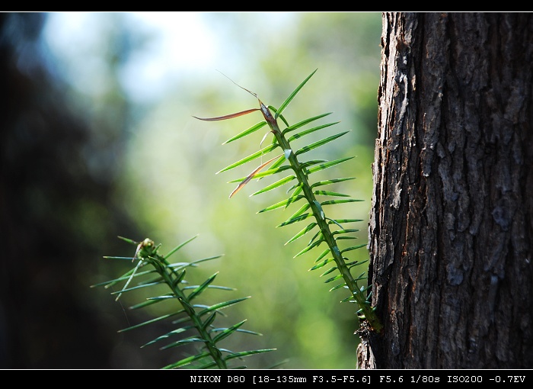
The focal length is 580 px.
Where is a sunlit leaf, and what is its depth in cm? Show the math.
Location: (228, 116)
Endpoints: (193, 117), (260, 110)
Size in the image = sqrt((260 - 193)^2 + (117 - 110)^2) = 67 px
Actual size: about 3.9 cm
Distance from the camera = focal length * actual size / size in the image = 580 * 3.9 / 67 = 33.8 cm
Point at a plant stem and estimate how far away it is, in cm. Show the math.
Location: (323, 221)
Endpoints: (261, 102), (378, 331)
Size in the image = sqrt((378 - 261)^2 + (331 - 102)^2) = 257 px
Actual size: about 15.2 cm
Distance from the camera = focal length * actual size / size in the image = 580 * 15.2 / 257 = 34.3 cm
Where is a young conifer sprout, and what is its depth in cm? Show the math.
Location: (308, 196)
Endpoints: (235, 84), (377, 331)
Size in the image = sqrt((377 - 235)^2 + (331 - 84)^2) = 285 px
Actual size: about 16.9 cm
Distance from the camera = focal length * actual size / size in the image = 580 * 16.9 / 285 = 34.4 cm
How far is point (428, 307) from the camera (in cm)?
33.3
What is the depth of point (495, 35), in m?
0.320
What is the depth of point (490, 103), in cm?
31.9
